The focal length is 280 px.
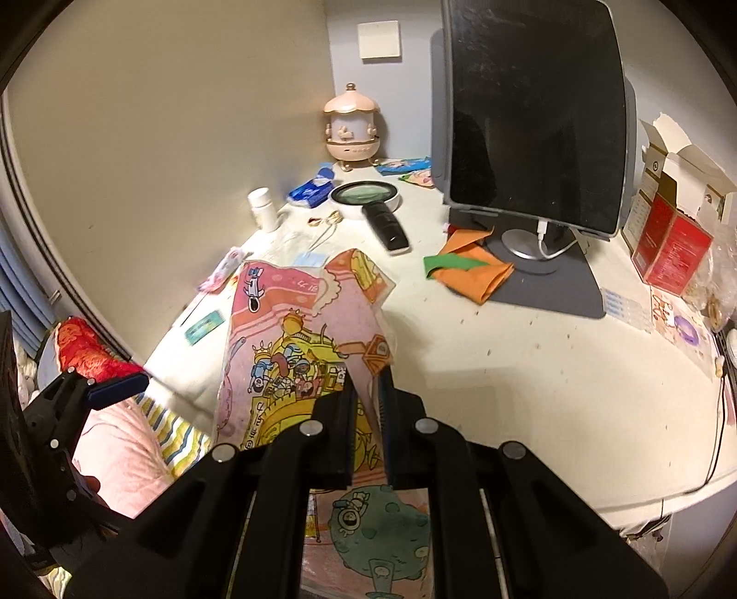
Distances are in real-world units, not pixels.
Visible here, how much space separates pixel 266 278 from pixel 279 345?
4.7cm

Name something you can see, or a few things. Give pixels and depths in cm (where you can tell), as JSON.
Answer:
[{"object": "table", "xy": [530, 369], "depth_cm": 21.2}, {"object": "dark screen", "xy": [535, 111], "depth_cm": 19.4}, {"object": "white pill bottle", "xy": [263, 208], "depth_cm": 36.6}, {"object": "round magnifying glass", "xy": [369, 196]}]

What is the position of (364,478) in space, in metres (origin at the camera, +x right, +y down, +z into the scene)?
(-0.001, 0.077, 0.108)

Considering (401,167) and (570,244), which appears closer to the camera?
(570,244)

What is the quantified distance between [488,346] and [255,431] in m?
0.199

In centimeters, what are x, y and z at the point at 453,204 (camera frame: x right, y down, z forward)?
(9.0, -10.4, 27.0)

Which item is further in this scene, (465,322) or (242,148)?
(242,148)

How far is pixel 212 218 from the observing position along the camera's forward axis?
311mm

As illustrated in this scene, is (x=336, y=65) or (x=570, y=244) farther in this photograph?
(x=336, y=65)

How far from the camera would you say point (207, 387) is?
0.225m

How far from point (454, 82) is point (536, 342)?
0.266 metres

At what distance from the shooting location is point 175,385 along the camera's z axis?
9.00 inches

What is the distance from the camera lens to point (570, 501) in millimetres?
42

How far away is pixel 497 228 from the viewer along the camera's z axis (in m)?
0.347

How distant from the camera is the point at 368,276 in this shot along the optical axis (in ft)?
0.412

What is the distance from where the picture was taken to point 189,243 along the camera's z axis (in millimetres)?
285

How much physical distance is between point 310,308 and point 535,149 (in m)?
0.263

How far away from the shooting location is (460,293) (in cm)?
28.1
